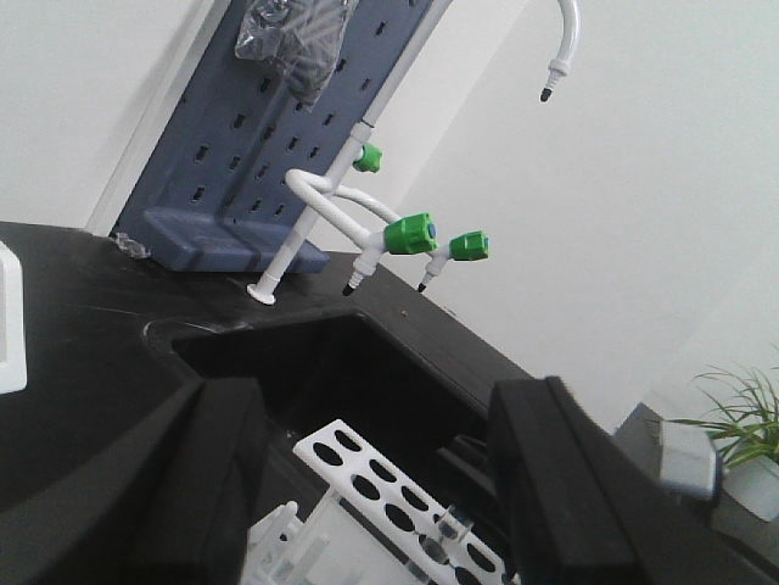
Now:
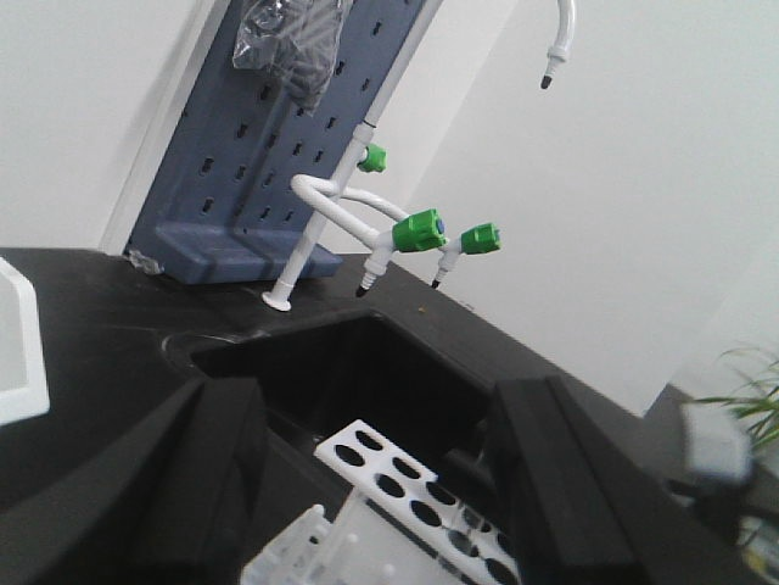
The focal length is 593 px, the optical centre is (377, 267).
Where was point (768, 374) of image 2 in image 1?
[738, 400]
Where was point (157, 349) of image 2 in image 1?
[138, 334]
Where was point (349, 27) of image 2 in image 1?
[353, 25]
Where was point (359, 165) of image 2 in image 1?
[354, 163]
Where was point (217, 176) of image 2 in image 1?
[210, 164]
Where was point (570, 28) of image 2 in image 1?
[573, 45]
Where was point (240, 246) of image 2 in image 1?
[229, 236]
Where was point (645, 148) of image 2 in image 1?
[636, 168]
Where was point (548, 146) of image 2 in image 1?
[541, 159]
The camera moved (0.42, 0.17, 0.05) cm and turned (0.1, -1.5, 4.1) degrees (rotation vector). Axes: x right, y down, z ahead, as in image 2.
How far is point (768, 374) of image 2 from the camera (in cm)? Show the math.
In image 1: (738, 400)
Lens distortion: small
With the camera's turn undone = (738, 400) rotated by (-0.1, 1.5, -4.1) degrees = (769, 376)
Parallax in y = 376 - 374 = 2 px, too small to triangulate
Estimated depth ~ 167.7 cm
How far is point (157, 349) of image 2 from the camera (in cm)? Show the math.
In image 1: (138, 334)
Lens distortion: small
With the camera's turn undone = (138, 334) rotated by (-0.1, 1.5, -4.1) degrees = (161, 351)
Parallax in x = 161 - 157 = 4 px, too small to triangulate
Estimated depth ~ 59.4 cm
